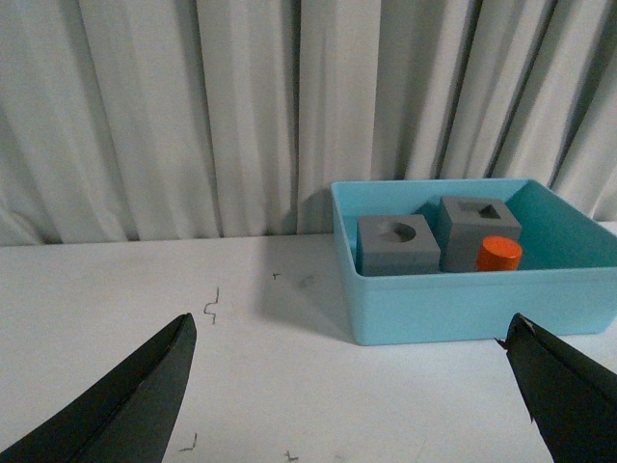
what's the side-to-side gap from the fingers to the orange cylinder
Tell me briefly.
Answer: 21.1 cm right, approximately.
Which way is the square-recess gray cube located at 397,245 from the gripper, left or right? Tell me briefly.
Answer: Right, that's it.
Tell me how much farther the gripper must advance to line up with the square-recess gray cube located at 397,245. Tell me briefly.
Answer: About 30.9 cm.
Tell me whether the jaws would still fall short of the orange cylinder once pushed 70 cm along their axis. (yes/no)
Answer: No.
